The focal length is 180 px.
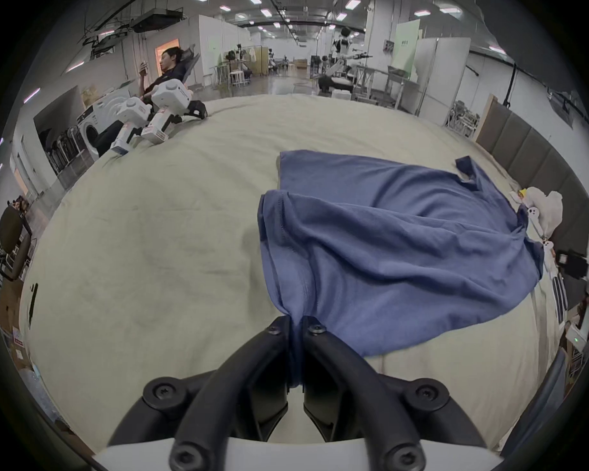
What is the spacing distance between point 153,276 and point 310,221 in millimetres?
177

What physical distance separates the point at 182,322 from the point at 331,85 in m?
3.987

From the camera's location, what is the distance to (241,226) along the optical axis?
0.197m

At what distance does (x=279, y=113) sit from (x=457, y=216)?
51.4 centimetres

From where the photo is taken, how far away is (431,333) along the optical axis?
12.4 cm

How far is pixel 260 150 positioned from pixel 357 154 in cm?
18.1

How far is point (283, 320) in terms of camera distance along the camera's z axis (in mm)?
101

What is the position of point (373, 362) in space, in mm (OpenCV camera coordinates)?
(65, 105, 117)

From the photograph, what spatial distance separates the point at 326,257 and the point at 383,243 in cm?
6.1

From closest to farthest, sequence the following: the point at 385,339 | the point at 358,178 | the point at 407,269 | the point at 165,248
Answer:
the point at 385,339
the point at 407,269
the point at 165,248
the point at 358,178

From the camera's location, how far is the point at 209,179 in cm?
25.3

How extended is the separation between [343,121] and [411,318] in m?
0.500

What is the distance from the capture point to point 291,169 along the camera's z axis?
25.5 centimetres

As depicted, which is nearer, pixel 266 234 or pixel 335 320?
pixel 335 320

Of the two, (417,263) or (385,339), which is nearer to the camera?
(385,339)

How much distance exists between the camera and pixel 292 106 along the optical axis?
513 millimetres

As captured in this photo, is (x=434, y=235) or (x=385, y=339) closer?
(x=385, y=339)

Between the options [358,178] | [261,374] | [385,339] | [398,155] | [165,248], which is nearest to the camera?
[261,374]

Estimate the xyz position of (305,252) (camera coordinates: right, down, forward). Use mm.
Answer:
(10, 15, 158)

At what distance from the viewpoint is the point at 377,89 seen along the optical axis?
348.4cm

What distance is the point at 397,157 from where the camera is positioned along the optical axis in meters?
0.322

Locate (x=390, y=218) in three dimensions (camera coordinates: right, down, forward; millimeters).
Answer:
(94, -17, 163)

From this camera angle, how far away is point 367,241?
163 mm
